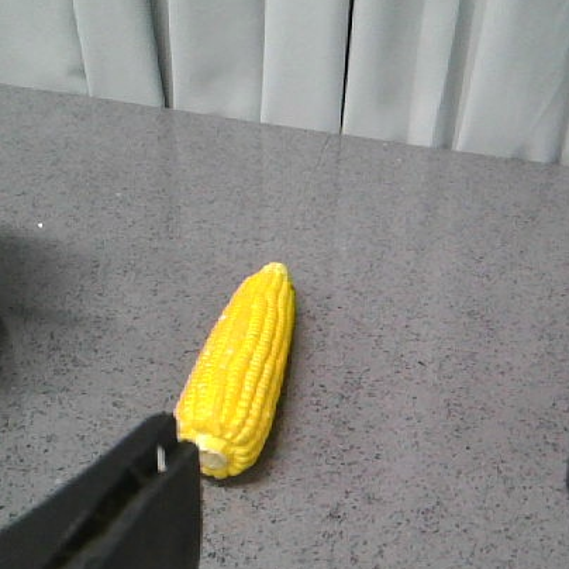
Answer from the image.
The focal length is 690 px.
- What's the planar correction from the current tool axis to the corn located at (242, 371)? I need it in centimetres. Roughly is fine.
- left 7 cm / down 12 cm
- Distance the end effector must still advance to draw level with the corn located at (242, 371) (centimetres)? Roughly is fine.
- around 24 cm
